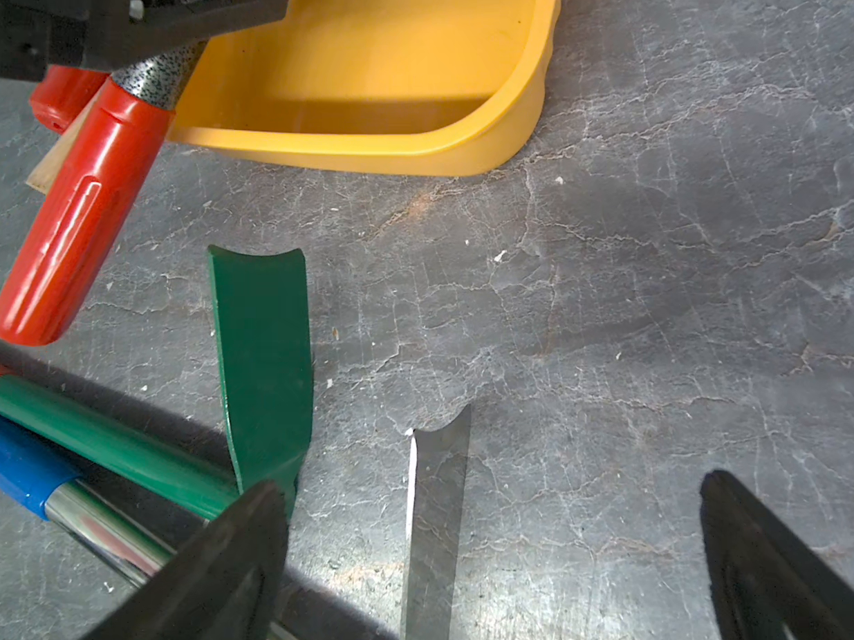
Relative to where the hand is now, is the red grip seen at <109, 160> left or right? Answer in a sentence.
Compared with the jaws, the red grip seen at <109, 160> is off to the left.
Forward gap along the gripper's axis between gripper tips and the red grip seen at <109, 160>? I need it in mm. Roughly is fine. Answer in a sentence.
Ignoring sideways offset, the red grip seen at <109, 160> is ahead of the fingertips along the tool axis by 116 millimeters.
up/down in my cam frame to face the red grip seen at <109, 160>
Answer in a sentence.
In my own camera frame, to point at the red grip seen at <109, 160> I have to go up.
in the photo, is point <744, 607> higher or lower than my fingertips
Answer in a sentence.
In the photo, point <744, 607> appears lower than the fingertips.
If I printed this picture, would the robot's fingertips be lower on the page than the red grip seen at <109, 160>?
Yes.
